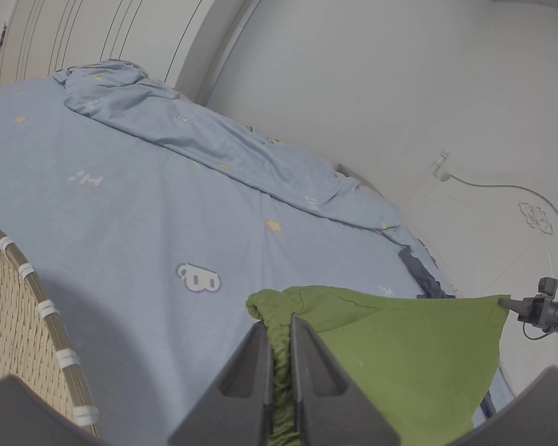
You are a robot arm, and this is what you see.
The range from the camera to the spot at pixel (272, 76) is 1130 millimeters.
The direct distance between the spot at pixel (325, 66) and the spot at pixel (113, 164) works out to 1430 millimeters.
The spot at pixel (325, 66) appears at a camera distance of 1107 millimeters.
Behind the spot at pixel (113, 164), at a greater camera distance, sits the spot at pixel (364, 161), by 1340 millimeters.
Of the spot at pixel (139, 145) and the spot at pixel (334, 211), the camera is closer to the spot at pixel (139, 145).
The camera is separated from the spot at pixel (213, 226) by 287 millimeters.
